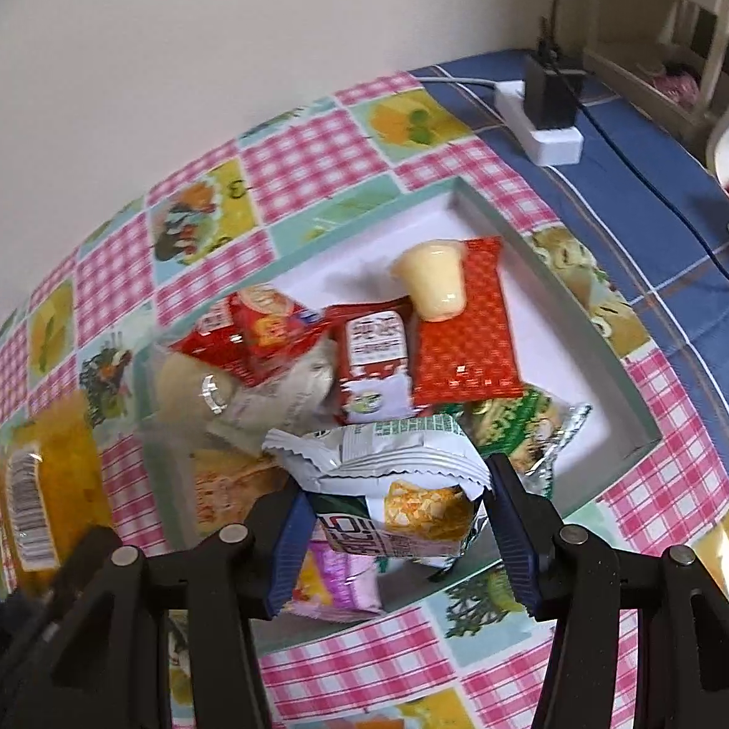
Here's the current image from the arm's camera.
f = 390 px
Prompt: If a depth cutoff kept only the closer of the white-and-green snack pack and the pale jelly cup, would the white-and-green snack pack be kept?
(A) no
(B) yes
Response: B

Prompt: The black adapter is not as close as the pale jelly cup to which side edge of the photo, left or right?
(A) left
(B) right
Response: A

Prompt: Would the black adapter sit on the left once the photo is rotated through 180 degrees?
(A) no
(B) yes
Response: B

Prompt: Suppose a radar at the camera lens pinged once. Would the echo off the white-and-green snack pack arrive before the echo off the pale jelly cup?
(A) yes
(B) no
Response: A

